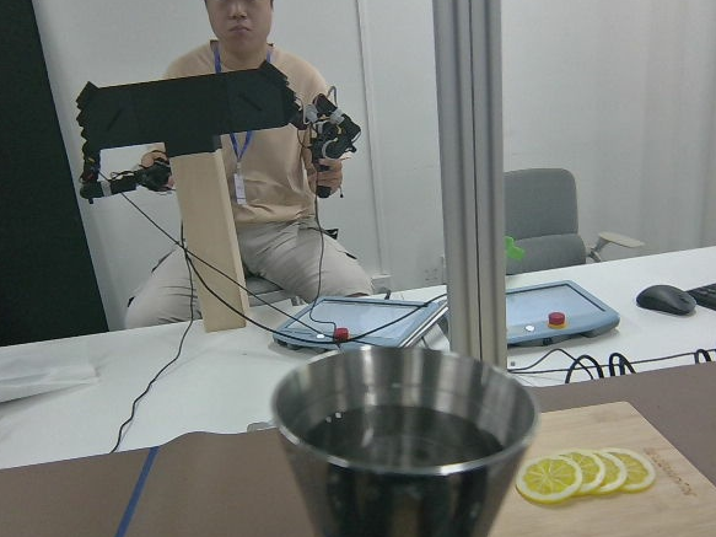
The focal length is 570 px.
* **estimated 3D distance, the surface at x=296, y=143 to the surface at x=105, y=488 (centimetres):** 124
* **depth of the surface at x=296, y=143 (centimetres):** 169
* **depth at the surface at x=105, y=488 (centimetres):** 61
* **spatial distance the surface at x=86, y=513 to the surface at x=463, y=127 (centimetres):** 55
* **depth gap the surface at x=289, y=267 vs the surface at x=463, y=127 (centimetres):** 100
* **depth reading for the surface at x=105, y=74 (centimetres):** 231
